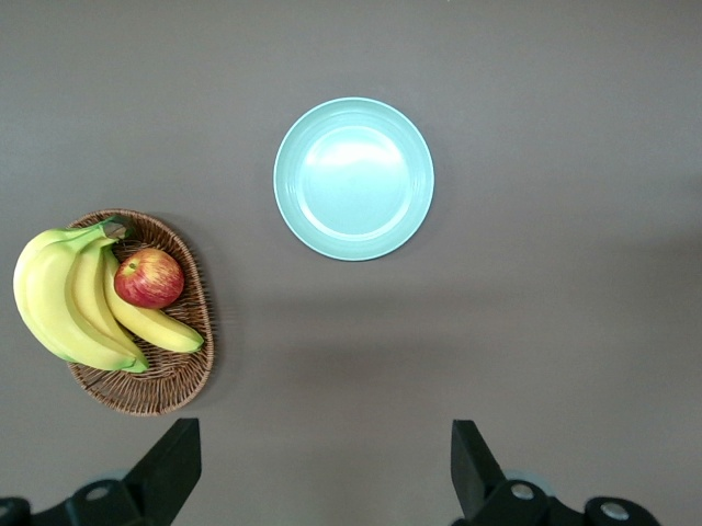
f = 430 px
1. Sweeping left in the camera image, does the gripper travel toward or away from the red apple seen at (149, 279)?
toward
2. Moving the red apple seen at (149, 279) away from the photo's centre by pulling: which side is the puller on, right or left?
left
